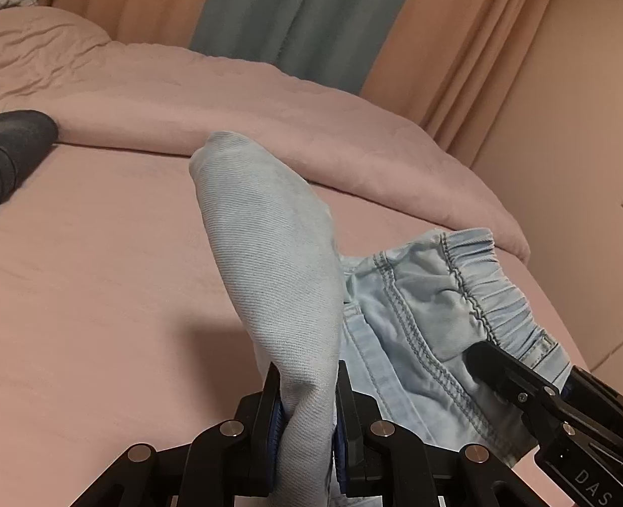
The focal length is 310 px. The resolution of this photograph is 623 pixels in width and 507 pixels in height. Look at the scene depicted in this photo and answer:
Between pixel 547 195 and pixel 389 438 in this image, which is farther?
pixel 547 195

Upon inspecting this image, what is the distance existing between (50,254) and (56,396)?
0.131 m

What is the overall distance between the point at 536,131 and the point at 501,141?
0.202 meters

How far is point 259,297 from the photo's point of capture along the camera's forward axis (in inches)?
3.56

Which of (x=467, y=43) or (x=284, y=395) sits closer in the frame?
(x=284, y=395)

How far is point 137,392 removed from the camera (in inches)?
5.85

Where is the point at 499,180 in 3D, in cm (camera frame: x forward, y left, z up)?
(126.6, -89.5, 37.3)

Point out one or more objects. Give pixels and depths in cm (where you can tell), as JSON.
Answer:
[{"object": "bed", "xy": [63, 307], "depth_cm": 16.6}, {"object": "pants", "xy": [405, 327]}]

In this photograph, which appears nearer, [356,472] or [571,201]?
[356,472]

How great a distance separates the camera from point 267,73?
690 mm

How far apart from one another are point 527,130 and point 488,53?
0.406 metres

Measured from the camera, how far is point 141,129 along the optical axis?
317 millimetres

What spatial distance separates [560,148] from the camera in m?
0.982

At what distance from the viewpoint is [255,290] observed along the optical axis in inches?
3.61

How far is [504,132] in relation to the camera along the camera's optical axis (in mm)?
1236

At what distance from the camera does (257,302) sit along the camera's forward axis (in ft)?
0.294

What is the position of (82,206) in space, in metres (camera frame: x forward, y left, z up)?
(0.247, 0.228, 0.054)

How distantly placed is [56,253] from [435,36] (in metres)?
1.366
